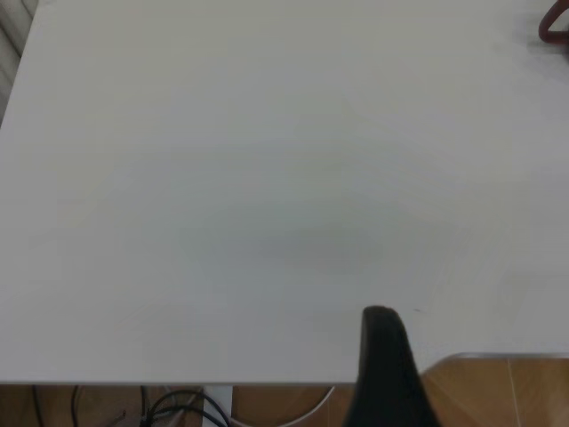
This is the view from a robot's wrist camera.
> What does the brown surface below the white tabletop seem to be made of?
Wood or wood-look material
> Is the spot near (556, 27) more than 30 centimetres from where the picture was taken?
Yes
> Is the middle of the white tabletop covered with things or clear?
The middle of the white tabletop is clear.
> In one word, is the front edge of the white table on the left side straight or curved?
Straight
